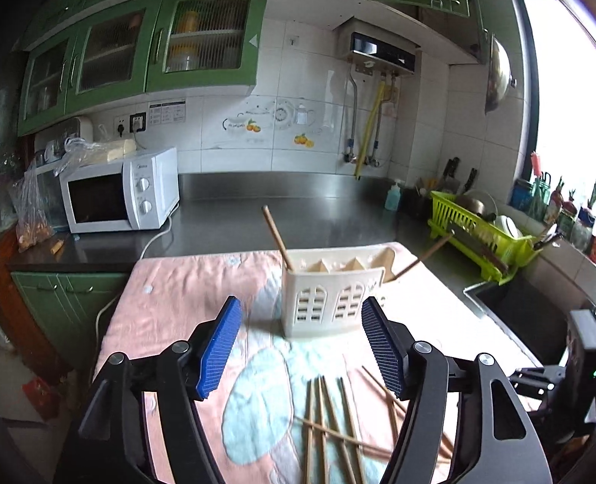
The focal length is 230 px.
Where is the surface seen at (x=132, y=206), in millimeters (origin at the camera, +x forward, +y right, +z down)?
(609, -528, -113)

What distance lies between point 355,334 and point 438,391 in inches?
14.55

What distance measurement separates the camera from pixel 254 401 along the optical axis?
0.267m

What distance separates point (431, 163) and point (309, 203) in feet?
2.355

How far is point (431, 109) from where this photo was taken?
928 millimetres

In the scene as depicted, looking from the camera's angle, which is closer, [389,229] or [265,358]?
[265,358]

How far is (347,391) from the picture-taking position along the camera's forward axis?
0.953ft

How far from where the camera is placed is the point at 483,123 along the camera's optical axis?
74.6 cm

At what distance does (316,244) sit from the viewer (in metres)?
0.715

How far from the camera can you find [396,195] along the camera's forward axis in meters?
1.082

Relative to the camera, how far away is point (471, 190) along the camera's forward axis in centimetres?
80.2

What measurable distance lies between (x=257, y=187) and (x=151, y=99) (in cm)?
65.0

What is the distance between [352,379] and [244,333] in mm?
198

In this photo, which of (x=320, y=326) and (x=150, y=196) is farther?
(x=150, y=196)

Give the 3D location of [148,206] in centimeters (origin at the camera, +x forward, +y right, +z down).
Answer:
(64.0, -48.2, -11.2)

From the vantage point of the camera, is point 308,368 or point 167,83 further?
point 167,83

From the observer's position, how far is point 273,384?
0.296 meters
